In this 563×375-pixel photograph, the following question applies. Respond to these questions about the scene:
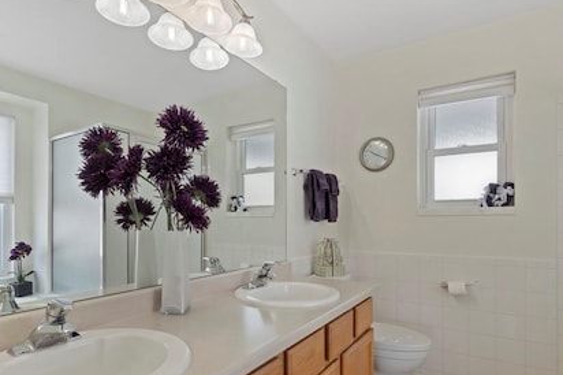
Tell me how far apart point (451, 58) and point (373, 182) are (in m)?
0.96

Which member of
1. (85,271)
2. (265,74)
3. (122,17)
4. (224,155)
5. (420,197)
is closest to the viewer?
(85,271)

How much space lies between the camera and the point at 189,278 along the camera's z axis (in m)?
1.18

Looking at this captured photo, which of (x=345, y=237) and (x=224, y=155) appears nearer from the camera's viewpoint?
(x=224, y=155)

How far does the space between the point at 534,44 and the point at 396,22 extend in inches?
32.3

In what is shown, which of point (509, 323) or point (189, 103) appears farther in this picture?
point (509, 323)

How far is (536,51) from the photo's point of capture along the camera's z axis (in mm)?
2159

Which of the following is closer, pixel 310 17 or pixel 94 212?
pixel 94 212

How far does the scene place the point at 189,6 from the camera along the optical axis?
1.53 metres

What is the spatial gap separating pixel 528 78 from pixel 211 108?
6.30 ft

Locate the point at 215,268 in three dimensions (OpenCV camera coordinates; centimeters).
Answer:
(-30, 38, 150)

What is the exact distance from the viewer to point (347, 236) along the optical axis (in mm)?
2613

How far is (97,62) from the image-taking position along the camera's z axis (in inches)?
45.8

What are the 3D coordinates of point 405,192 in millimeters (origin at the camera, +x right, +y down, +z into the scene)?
(873, 47, 2425)

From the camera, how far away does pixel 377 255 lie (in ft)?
8.12

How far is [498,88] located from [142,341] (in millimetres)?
2497

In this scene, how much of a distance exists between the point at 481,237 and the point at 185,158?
1957 mm

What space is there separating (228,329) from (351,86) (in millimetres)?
2236

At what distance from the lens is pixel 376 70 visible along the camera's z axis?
264cm

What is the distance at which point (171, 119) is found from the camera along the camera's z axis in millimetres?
1135

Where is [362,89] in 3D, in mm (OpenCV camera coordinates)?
(617, -729, 2682)

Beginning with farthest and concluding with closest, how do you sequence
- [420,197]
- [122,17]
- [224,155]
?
1. [420,197]
2. [224,155]
3. [122,17]

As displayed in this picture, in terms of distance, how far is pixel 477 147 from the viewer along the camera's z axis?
234cm
